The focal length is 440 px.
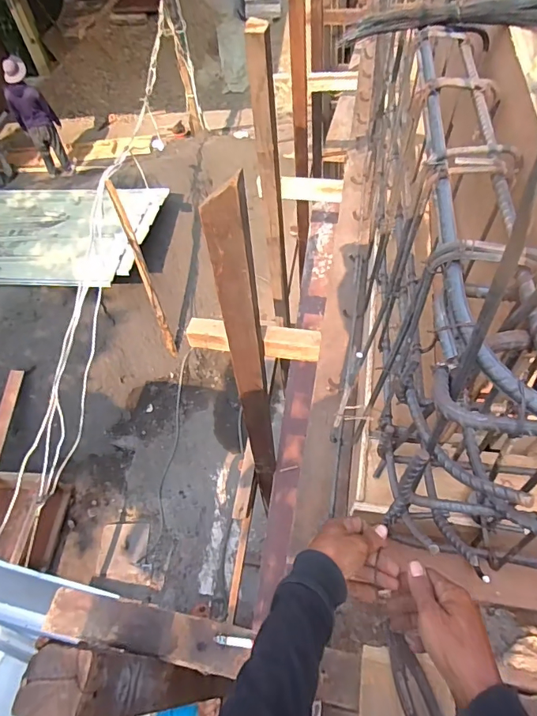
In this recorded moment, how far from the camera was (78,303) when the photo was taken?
2.619m

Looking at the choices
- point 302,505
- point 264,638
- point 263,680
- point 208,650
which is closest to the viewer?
point 263,680

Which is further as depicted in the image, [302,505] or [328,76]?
[328,76]

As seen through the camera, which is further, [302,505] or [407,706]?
[302,505]

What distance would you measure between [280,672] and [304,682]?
27mm

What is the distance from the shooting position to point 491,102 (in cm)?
52.2

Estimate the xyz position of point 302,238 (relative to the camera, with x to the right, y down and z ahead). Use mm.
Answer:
(167, -597, 2202)

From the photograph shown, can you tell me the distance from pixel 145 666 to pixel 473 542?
437 mm

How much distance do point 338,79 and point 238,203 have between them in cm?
137.5

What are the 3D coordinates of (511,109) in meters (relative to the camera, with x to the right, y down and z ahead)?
(0.264, -0.270, 0.479)

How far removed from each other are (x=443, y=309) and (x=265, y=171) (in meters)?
1.047

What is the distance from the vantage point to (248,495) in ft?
5.119

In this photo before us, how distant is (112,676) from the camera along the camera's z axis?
40.6 cm

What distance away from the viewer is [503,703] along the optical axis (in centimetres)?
36.1

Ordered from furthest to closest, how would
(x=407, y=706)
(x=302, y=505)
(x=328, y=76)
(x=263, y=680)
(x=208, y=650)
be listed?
(x=328, y=76) > (x=302, y=505) > (x=208, y=650) > (x=407, y=706) > (x=263, y=680)

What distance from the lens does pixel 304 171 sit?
6.462ft

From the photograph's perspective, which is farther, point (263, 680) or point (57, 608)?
point (57, 608)

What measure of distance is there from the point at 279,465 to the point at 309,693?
1.226 metres

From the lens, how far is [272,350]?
1060 millimetres

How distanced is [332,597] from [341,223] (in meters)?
0.887

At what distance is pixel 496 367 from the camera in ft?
0.980

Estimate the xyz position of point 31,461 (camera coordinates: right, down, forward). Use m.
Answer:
(-1.161, 0.504, 2.160)

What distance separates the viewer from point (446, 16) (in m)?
0.564
